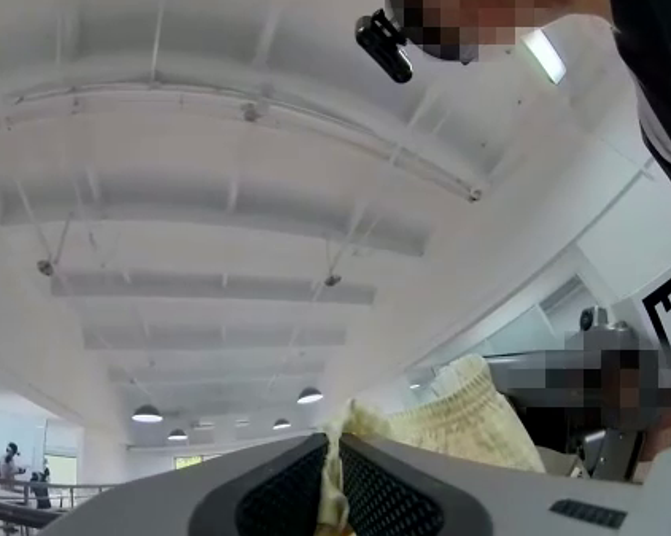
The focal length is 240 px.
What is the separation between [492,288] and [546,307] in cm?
233.8

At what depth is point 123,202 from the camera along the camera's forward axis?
2.16 metres

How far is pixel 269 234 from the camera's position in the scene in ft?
10.22

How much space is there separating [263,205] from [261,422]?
6.58 meters

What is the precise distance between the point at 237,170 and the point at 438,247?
3003mm

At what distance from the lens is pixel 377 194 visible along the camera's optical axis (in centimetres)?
306.7

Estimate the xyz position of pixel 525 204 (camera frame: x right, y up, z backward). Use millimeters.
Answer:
(2265, 852, -2502)

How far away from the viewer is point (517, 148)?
256.7cm

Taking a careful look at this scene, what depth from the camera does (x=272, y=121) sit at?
1.97 meters

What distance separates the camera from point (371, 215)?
10.790 ft

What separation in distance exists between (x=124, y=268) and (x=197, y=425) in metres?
5.26

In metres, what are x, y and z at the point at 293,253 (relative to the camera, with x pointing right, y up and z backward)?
(-0.612, 0.217, -3.501)

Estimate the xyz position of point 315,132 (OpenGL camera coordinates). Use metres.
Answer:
(-0.175, 1.259, -2.147)

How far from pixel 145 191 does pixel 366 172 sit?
2469mm

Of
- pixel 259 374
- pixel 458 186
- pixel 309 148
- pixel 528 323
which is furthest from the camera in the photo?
pixel 259 374

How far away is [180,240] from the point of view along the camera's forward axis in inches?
109.99

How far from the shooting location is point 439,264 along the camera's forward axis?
11.928 ft

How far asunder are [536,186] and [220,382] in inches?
272.87

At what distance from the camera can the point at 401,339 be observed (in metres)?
4.21

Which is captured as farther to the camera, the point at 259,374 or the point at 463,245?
the point at 259,374

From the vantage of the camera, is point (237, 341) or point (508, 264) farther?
point (237, 341)

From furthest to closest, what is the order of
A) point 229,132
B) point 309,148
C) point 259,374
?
point 259,374, point 309,148, point 229,132
